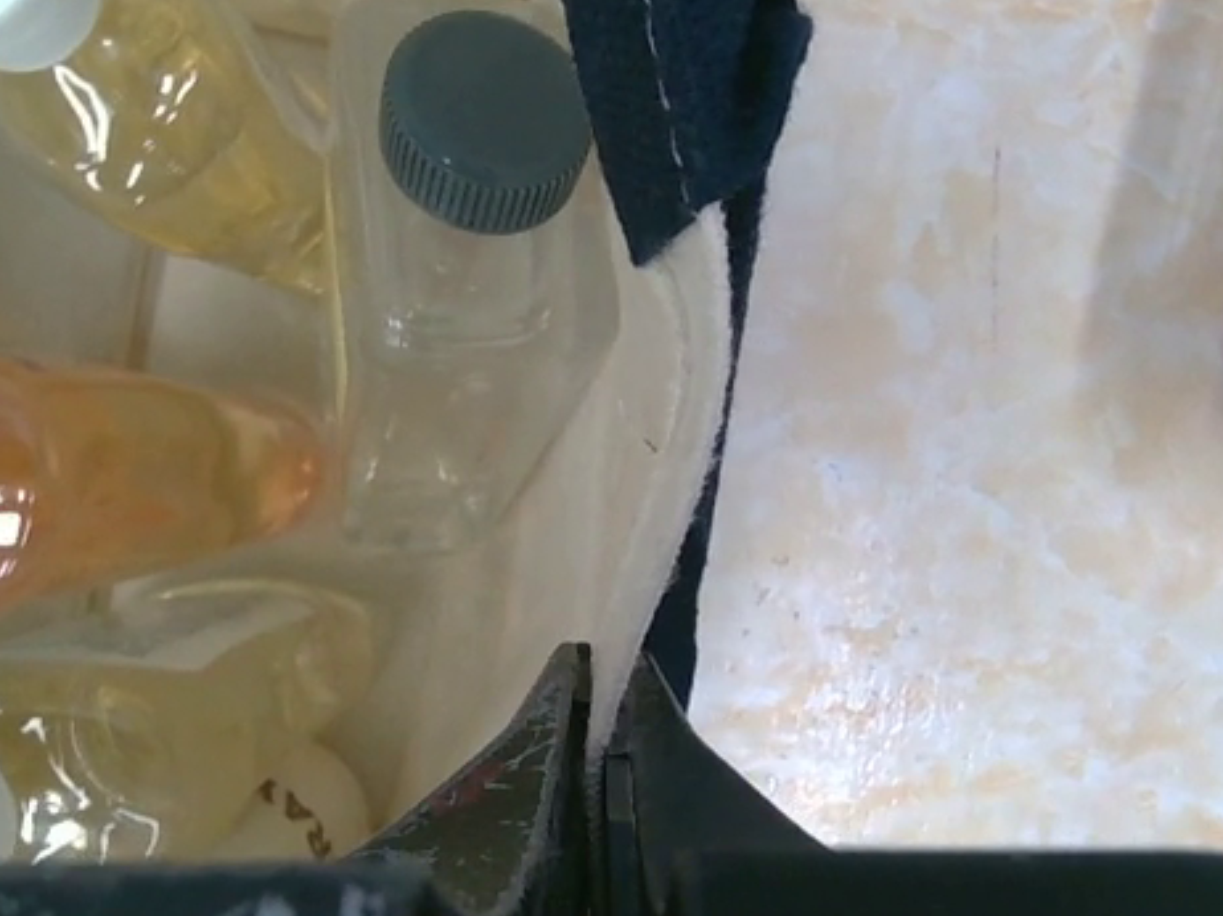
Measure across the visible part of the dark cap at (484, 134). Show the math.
Real size ≈ 3.6 cm
Edge pixels: (484, 11), (484, 234)
Apparent size = 234 − 11 = 223 px
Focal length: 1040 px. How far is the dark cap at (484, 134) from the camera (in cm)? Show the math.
Depth = focal length × real size / apparent size = 1040 × 3.6 / 223 = 16.8 cm
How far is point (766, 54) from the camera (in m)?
0.102
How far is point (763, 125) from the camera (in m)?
0.103
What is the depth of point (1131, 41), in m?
0.340
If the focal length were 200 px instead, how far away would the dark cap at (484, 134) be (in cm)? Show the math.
Depth = focal length × real size / apparent size = 200 × 3.6 / 223 = 3.2 cm
